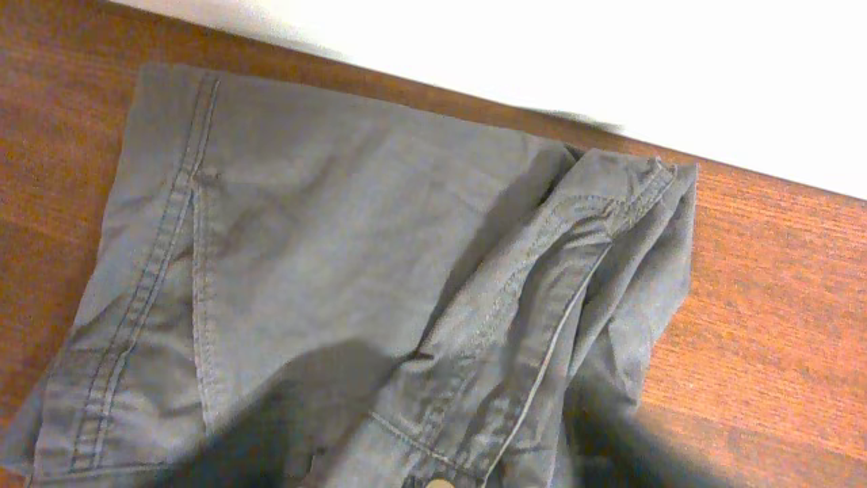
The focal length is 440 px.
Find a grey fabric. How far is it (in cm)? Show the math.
Location: (374, 255)
Edges: (93, 272), (646, 364)
Size in the image = √((646 - 93)² + (364 - 272)²) = 561 px
Physical size ≈ 27.6 cm
Distance from the camera = focal length × physical size / size in the image = 440 × 27.6 / 561 = 21.6 cm
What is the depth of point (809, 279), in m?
0.26
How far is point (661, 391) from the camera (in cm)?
24.5
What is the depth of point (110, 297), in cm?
20.9
